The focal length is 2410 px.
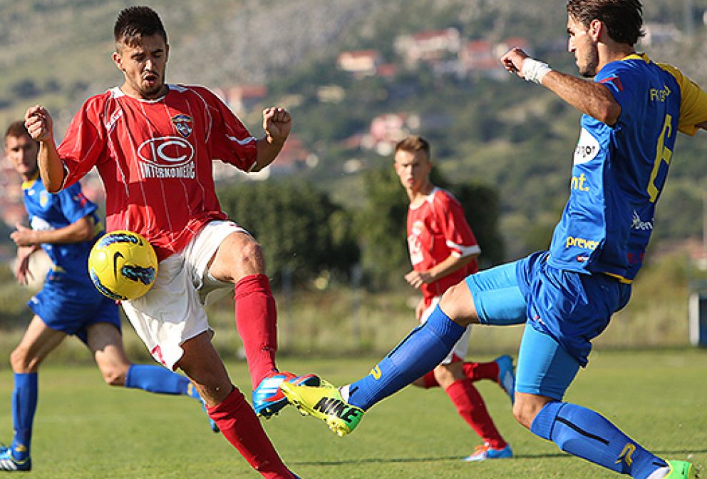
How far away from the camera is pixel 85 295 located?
17192mm

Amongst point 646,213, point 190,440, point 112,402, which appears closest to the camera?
point 646,213

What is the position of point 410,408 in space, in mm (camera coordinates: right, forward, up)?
(620, 26034, -1824)

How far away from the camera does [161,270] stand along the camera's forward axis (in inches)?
441

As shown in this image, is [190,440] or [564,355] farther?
[190,440]

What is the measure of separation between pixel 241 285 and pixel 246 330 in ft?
0.76

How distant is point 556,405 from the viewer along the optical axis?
10.3 meters

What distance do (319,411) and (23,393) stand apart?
24.6ft

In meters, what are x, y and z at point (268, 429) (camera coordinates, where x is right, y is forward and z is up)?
(-0.79, 22.31, -1.75)

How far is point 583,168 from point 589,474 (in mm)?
4652

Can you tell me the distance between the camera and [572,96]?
31.1ft

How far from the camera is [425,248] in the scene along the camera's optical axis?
1758 centimetres

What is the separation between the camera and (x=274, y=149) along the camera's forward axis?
1234cm

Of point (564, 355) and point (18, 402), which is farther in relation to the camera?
point (18, 402)

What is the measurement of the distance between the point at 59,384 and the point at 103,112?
3028 centimetres

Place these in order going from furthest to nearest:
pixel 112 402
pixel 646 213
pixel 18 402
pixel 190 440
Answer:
pixel 112 402 > pixel 190 440 > pixel 18 402 > pixel 646 213

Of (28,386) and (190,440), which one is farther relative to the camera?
(190,440)

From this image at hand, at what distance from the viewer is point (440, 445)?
1866 cm

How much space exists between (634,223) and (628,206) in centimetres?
10

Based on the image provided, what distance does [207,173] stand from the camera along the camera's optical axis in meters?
11.7

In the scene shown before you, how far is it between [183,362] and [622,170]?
2.36 metres

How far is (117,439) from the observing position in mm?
20944

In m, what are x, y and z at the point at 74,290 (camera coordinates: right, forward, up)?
(-1.99, 17.18, -0.36)
